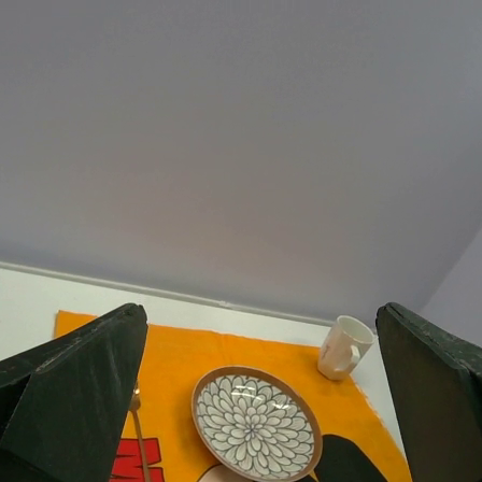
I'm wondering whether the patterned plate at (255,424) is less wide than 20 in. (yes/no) Yes
